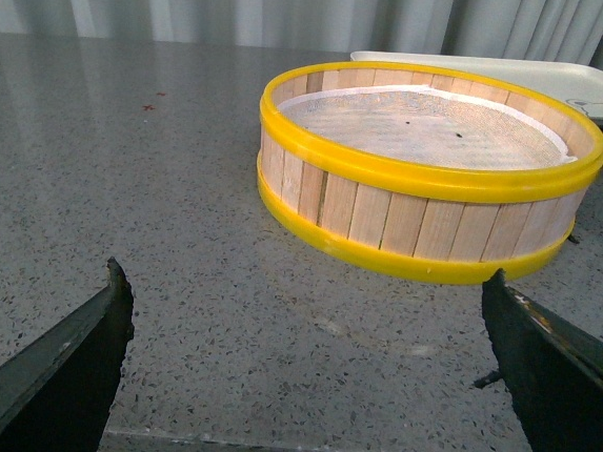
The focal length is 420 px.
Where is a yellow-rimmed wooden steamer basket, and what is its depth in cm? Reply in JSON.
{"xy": [417, 220], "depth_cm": 21.1}
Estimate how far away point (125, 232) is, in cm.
25.6
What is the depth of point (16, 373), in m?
0.067
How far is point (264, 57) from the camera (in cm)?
68.4
